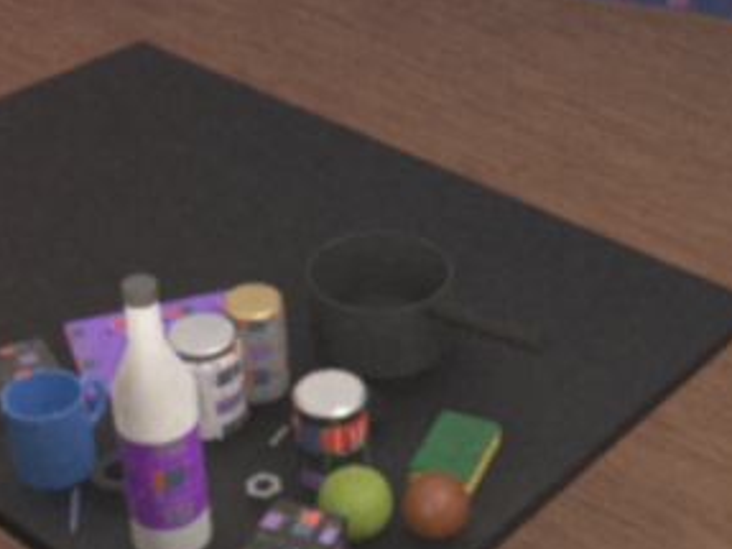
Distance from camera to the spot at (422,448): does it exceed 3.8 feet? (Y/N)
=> Y
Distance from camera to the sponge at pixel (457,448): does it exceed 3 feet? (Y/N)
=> Y
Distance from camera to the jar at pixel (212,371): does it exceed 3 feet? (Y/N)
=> Y
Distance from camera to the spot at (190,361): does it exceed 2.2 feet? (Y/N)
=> Y
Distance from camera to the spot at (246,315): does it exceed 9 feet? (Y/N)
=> N
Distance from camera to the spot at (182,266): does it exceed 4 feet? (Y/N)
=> Y
